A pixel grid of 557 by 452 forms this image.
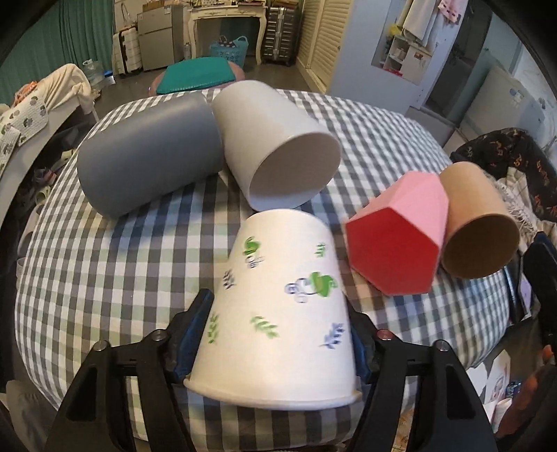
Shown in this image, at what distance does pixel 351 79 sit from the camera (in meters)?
0.951

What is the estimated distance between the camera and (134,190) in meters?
0.121

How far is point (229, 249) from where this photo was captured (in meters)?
0.141

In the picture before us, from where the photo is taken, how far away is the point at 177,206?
15.4cm

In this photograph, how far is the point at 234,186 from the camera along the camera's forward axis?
6.64 inches

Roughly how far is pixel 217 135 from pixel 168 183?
0.158 ft

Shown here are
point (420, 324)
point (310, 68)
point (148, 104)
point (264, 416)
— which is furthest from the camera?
point (310, 68)

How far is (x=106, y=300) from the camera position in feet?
0.369

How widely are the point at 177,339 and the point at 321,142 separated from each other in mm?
124

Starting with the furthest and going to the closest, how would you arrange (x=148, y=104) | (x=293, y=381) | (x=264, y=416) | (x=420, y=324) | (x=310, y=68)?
(x=310, y=68) > (x=148, y=104) > (x=420, y=324) > (x=264, y=416) > (x=293, y=381)

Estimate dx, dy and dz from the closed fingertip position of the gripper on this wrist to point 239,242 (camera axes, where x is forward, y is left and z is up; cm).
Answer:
(-3.2, 1.4, 3.3)

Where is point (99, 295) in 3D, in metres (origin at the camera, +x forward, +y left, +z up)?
(0.113, 0.122, -0.041)

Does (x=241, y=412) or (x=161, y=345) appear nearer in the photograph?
(x=161, y=345)

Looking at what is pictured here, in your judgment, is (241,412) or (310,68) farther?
(310,68)

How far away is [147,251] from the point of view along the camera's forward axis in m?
0.134

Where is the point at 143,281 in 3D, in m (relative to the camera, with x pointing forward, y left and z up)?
(0.123, 0.085, -0.029)

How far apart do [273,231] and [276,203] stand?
6.1cm

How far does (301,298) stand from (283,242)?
2.6cm

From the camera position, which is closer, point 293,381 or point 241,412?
point 293,381

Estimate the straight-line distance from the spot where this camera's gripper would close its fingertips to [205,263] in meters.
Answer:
0.046

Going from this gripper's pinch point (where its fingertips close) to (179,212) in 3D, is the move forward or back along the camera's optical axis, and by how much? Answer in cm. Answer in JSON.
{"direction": "forward", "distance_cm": 2.1}

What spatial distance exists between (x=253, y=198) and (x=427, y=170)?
0.248 meters

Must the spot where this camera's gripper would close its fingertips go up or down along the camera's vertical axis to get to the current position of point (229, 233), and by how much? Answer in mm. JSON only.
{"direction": "up", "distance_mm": 38}

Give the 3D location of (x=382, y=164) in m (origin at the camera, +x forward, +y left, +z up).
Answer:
(0.208, -0.126, 0.083)

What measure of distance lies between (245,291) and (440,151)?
400 millimetres

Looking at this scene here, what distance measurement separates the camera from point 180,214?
151mm

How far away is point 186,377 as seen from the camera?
64mm
